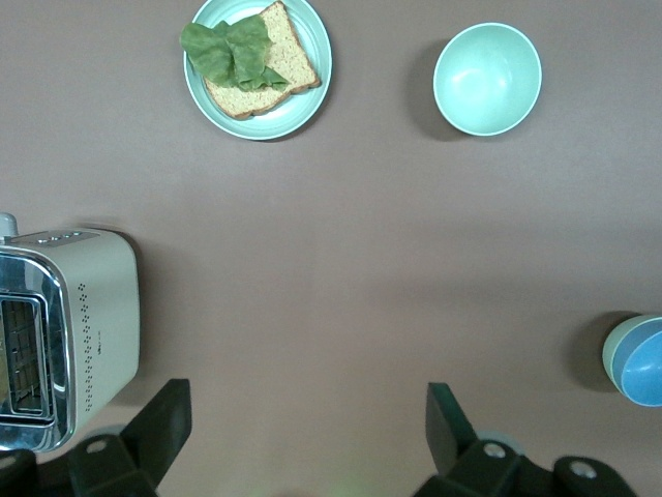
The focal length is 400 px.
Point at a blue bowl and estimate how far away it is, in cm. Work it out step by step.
Location: (633, 346)
Edges: (632, 318), (632, 401)
Apparent size = 401 - 318 = 83 px
True size ~ 11.6 cm
Depth = focal length * true size / apparent size = 400 * 11.6 / 83 = 55.9 cm
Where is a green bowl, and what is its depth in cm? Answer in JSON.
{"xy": [488, 71], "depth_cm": 53.6}
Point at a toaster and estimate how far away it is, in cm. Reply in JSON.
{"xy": [69, 313], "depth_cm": 45.3}
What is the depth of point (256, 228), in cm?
59.9
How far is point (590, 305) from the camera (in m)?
0.61
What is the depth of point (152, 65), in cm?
55.9
